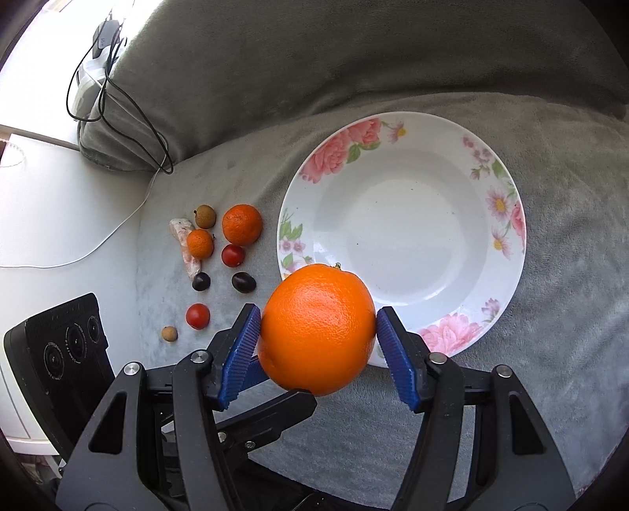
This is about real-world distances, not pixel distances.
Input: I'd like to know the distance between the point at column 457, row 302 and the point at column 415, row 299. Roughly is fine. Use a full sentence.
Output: The actual distance between the point at column 457, row 302 and the point at column 415, row 299 is close to 31 millimeters.
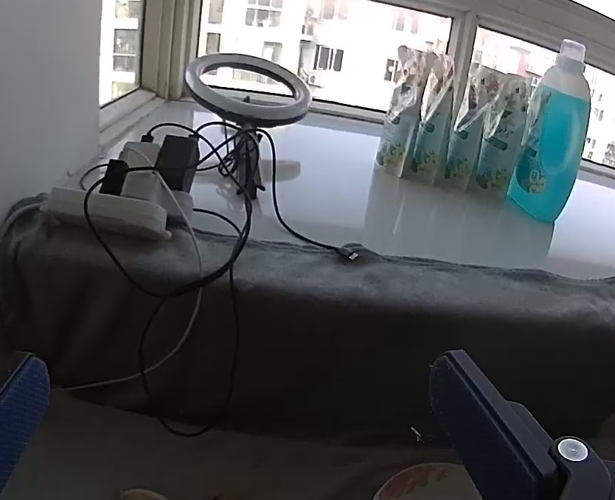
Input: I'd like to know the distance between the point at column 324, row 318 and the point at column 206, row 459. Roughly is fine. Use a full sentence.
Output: The actual distance between the point at column 324, row 318 and the point at column 206, row 459 is close to 202 millimeters.
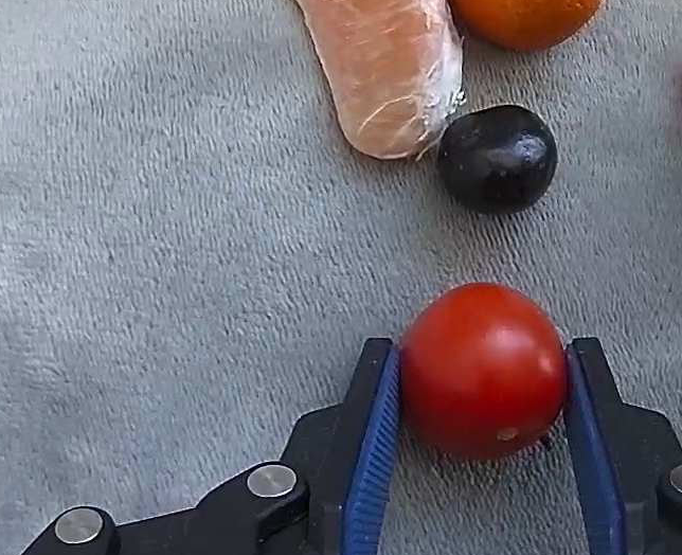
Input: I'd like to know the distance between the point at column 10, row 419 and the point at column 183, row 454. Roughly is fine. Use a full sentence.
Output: The actual distance between the point at column 10, row 419 and the point at column 183, row 454 is close to 36 millimeters.
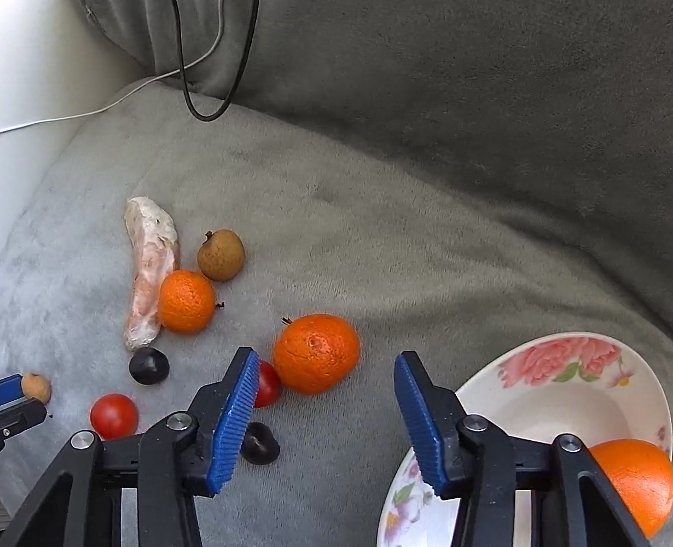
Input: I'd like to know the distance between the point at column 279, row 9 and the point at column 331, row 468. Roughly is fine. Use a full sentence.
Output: The actual distance between the point at column 279, row 9 and the point at column 331, row 468 is close to 258 millimeters.
